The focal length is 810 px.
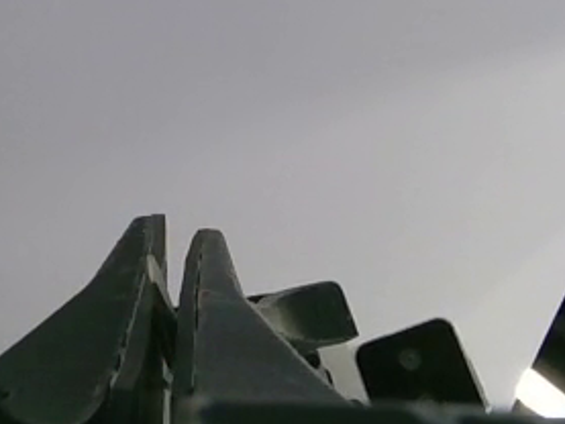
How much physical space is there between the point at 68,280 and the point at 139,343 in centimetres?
72.3

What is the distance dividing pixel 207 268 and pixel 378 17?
2.362ft

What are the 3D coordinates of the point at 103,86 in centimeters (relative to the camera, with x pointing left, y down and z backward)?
(16.9, -11.8, -73.9)

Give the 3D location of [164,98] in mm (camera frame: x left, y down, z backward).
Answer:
(114, -109, -760)

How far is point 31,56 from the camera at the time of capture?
712 mm

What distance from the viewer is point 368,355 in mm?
320

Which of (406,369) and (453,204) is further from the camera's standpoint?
(453,204)

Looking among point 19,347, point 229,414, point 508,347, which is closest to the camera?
point 229,414

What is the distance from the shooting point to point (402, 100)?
83.7 centimetres

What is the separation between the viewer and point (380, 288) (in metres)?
0.90

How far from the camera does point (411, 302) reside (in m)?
0.93

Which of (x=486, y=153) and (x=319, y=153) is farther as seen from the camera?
(x=486, y=153)

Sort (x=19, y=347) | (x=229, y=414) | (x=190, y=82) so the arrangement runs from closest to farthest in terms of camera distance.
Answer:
(x=229, y=414) < (x=19, y=347) < (x=190, y=82)

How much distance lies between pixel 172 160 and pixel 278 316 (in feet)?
1.73

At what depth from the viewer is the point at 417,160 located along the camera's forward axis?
0.86 meters

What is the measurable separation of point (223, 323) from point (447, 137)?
2.613 ft

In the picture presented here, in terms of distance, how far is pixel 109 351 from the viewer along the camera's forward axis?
87 mm

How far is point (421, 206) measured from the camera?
0.89m

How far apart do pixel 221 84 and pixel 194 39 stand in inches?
2.01

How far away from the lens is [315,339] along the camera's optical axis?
0.931 ft

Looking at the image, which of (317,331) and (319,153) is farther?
(319,153)

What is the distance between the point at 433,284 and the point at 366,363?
622 millimetres

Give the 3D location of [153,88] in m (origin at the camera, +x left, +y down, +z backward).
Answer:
(0.123, -0.118, -0.755)
